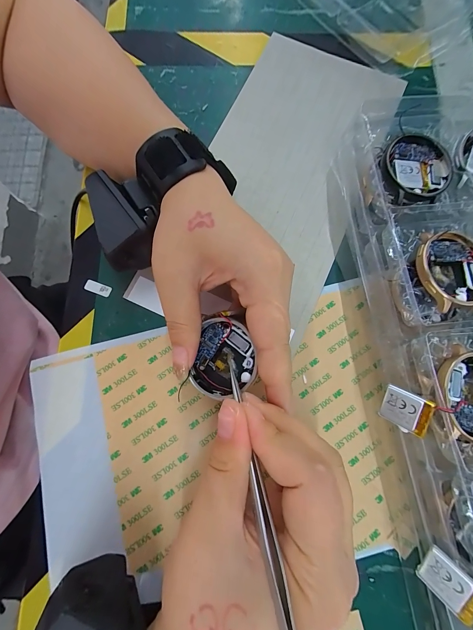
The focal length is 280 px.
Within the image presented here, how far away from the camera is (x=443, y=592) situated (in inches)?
4.98

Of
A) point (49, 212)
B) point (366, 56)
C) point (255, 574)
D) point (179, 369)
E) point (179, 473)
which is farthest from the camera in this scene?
point (49, 212)

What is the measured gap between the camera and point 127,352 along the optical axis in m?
0.195

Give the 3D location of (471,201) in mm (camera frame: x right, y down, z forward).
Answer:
(154, -74, 182)

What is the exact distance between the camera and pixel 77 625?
107 mm

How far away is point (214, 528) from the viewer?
4.30 inches

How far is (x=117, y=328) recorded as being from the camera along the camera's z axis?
0.201 metres

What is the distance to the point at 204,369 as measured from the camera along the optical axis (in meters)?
0.163

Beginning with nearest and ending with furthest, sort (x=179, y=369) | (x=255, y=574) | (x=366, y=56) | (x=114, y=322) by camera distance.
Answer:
1. (x=255, y=574)
2. (x=179, y=369)
3. (x=114, y=322)
4. (x=366, y=56)

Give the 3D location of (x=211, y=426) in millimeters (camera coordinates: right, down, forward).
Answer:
(-16, 74, 186)

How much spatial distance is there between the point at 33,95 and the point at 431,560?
0.367 meters

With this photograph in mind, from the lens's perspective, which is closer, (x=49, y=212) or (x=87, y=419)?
(x=87, y=419)

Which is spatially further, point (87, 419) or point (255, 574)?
point (87, 419)

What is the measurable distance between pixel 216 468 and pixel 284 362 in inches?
2.19

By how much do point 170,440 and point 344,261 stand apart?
0.581 feet

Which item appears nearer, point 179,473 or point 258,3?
point 179,473

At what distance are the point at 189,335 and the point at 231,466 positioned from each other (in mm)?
66

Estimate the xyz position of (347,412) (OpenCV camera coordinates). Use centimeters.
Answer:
(7.5, 6.6, 18.9)

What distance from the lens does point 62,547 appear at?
0.171 metres

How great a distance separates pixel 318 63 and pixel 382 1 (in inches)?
4.25

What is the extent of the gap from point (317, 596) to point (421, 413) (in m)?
0.089

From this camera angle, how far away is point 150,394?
19.0 cm

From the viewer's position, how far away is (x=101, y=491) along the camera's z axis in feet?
0.582
